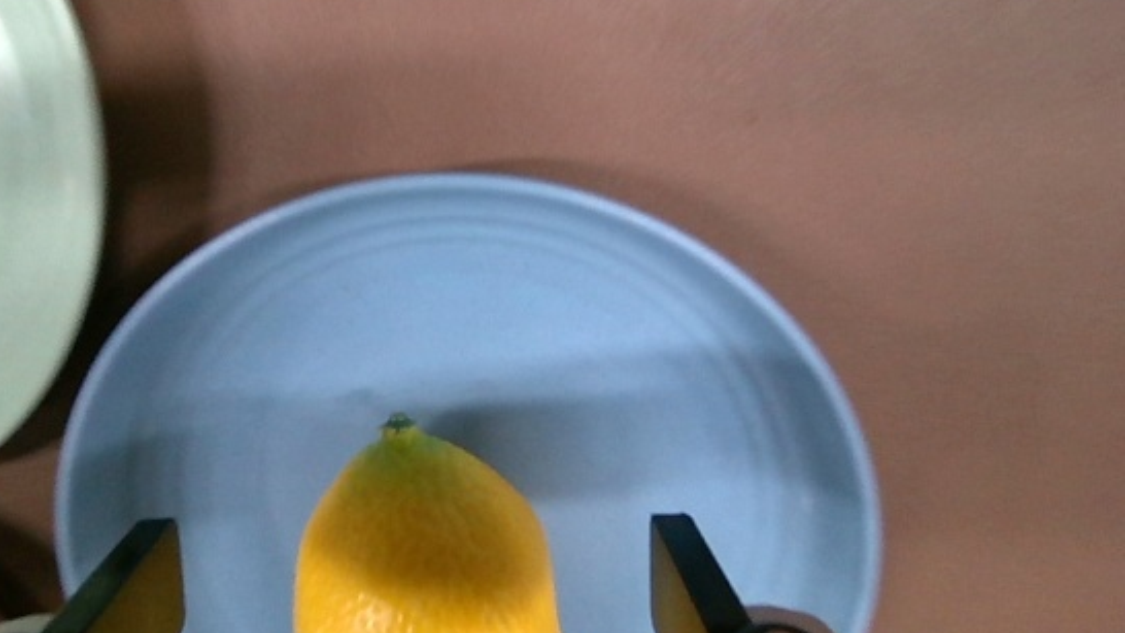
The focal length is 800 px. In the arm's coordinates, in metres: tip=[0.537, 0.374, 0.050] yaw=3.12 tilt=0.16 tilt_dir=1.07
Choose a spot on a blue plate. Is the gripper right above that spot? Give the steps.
Blue plate: pixel (555, 330)
Where the gripper would land: (421, 510)
Gap right in the image ≈ 0.029 m
Gap up in the image ≈ 0.028 m
Image right, in the arm's axes = (cos(yaw), sin(yaw)) = (cos(3.12), sin(3.12)) = (-1.000, 0.022)
Image up, in the arm's axes = (-sin(yaw), cos(yaw)) = (-0.022, -1.000)
Move = gap right * image right + gap up * image up = 0.029 * (-1.000, 0.022) + 0.028 * (-0.022, -1.000) = (-0.030, -0.027) m
Goal = tip + move = (0.537, 0.374) + (-0.030, -0.027) = (0.507, 0.347) m
Length of the move = sqrt((-0.030)^2 + (-0.027)^2) = 0.040 m
Lined up (within 0.02 m)? 0.040 >= 0.02, so no
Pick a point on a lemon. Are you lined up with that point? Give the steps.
Lemon: pixel (427, 594)
Where the gripper would land: (421, 510)
Gap right in the image ≈ 0.003 m
Gap up in the image ≈ -0.010 m
Image right, in the arm's axes = (cos(yaw), sin(yaw)) = (cos(3.12), sin(3.12)) = (-1.000, 0.022)
Image up, in the arm's axes = (-sin(yaw), cos(yaw)) = (-0.022, -1.000)
Move = gap right * image right + gap up * image up = 0.003 * (-1.000, 0.022) + (-0.010) * (-0.022, -1.000) = (-0.003, 0.010) m
Goal = tip + move = (0.537, 0.374) + (-0.003, 0.010) = (0.534, 0.384) m
Length of the move = sqrt((-0.003)^2 + 0.010^2) = 0.010 m
Lined up (within 0.02 m)? 0.010 < 0.02, so yes
